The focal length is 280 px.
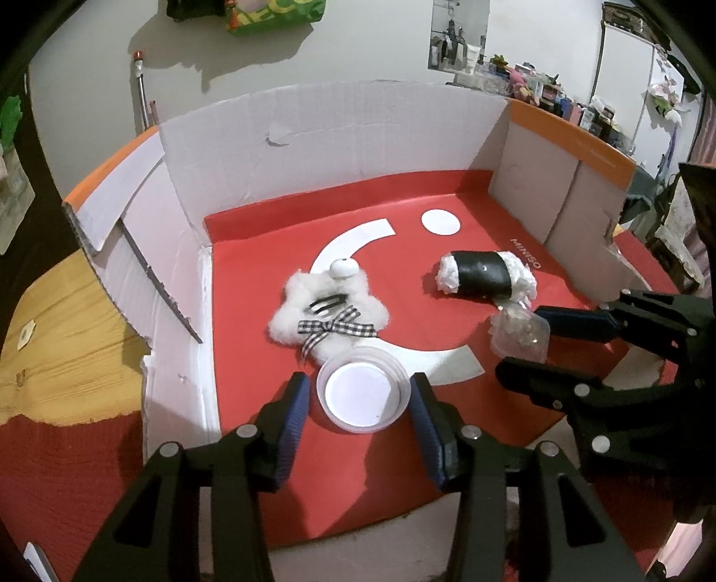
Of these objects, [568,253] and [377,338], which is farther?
[568,253]

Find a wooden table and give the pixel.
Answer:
(53, 327)

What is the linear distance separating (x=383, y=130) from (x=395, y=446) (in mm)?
199

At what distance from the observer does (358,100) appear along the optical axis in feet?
0.48

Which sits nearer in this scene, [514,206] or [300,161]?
[300,161]

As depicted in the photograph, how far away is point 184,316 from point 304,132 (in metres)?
0.14

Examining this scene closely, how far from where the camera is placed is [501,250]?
0.19 m

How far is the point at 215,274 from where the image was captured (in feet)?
0.57

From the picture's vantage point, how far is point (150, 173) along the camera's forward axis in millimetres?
102

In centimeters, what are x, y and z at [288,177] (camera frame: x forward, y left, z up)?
(17.3, 5.0, 9.5)

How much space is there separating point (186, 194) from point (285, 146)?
75 millimetres

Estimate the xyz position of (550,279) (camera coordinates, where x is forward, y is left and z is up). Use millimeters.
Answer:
(171, -146, 24)

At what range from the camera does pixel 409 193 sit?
0.21 metres

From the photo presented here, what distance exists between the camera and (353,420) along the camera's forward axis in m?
0.11

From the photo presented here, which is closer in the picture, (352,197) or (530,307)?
(530,307)

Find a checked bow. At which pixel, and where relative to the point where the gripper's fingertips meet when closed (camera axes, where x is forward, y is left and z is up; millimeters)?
(336, 327), offset (1, 11, 27)

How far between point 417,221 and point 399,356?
0.12 meters

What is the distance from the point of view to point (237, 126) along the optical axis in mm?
132

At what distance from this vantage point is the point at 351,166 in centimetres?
18.3

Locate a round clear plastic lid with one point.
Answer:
[363, 390]

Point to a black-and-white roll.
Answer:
(485, 273)
